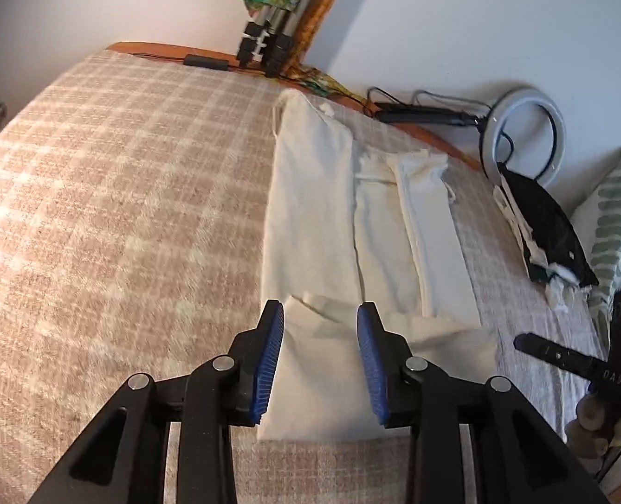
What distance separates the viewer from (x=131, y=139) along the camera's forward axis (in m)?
0.190

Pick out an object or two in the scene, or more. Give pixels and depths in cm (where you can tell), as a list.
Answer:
- cream garment (314, 204): 22.3 cm
- tripod (268, 42): 28.3 cm
- plaid bed cover (110, 223): 15.0 cm
- green patterned pillow (616, 218)
- ring light (523, 130)

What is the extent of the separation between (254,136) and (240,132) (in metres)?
0.014

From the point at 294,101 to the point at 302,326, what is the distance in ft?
0.667

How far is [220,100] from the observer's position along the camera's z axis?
10.11 inches

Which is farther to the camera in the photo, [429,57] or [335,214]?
[429,57]

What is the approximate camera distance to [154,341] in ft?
0.427

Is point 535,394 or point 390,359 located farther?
point 535,394

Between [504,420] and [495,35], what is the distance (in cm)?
49.1

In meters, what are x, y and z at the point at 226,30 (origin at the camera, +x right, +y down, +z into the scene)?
(-0.122, -0.308, 0.298)

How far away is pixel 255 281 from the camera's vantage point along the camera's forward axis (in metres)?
0.174

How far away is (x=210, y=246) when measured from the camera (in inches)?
6.82

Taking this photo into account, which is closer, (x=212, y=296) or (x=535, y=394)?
(x=212, y=296)

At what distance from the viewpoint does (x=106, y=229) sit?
14.7 cm

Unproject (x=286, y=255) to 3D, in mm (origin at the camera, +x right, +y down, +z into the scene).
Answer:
(-16, 2, 192)

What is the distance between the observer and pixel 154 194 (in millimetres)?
175

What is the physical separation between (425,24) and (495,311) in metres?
0.392

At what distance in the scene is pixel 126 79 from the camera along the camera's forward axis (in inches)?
8.88
